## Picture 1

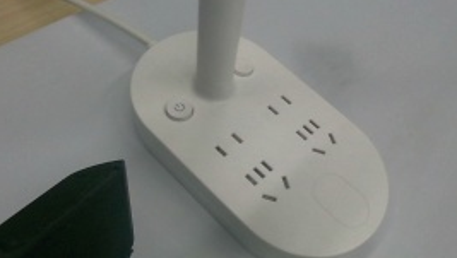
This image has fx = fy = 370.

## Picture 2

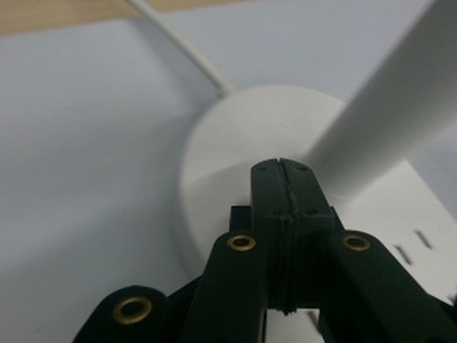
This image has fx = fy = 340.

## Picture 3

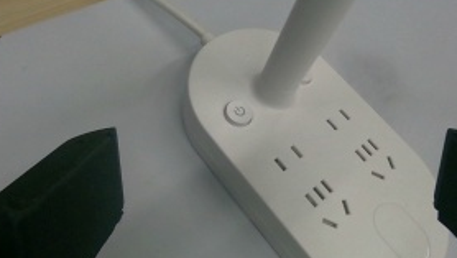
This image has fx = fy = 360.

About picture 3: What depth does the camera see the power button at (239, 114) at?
About 195 mm.
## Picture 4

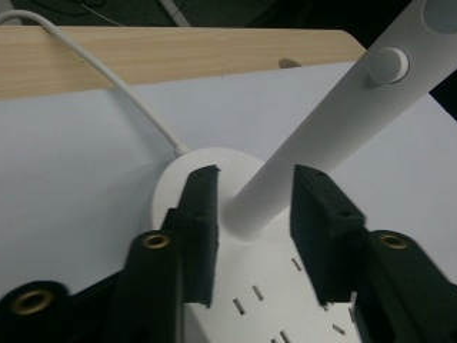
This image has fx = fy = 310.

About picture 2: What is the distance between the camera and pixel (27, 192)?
Approximately 131 mm.
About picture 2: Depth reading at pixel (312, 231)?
I'd say 75 mm.
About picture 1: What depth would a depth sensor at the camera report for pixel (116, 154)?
Somewhere near 240 mm.
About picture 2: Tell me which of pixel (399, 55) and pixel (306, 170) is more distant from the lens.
Pixel (306, 170) sits farther back.
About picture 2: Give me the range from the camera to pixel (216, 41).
I'd say 193 mm.
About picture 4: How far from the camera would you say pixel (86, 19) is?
About 1144 mm from the camera.
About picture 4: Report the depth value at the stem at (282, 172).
111 mm, roughly.
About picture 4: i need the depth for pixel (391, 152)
346 mm or so.
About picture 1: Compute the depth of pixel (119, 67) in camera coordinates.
Somewhere near 276 mm.
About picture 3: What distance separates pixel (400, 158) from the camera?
Estimated at 206 mm.
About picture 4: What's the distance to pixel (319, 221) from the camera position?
Somewhere near 80 mm.
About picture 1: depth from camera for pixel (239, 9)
Maybe 178 mm.
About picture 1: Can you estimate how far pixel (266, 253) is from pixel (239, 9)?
Just about 127 mm.
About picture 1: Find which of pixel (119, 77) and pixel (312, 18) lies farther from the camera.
Pixel (312, 18) is further.
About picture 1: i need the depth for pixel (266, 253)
The camera is 199 mm from pixel (266, 253).
